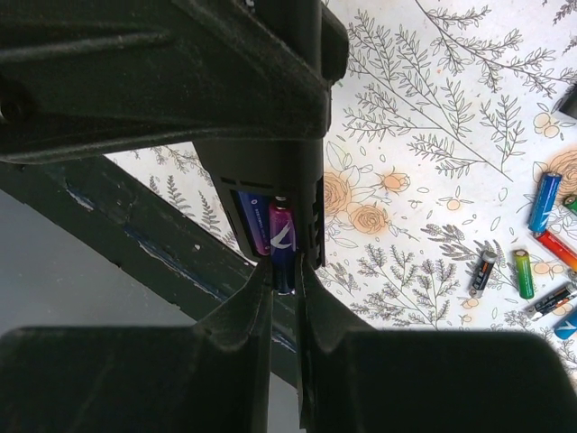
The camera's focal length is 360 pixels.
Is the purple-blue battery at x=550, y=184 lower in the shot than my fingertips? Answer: No.
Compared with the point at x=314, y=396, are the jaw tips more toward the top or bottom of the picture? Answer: The jaw tips are closer to the top edge than the point at x=314, y=396.
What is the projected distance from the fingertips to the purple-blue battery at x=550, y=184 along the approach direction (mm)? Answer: Around 88 mm to go.
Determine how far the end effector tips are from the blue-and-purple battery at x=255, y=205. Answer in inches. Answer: 1.5 in.
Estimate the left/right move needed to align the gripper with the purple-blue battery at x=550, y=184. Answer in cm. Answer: Probably 17.5 cm to the right.
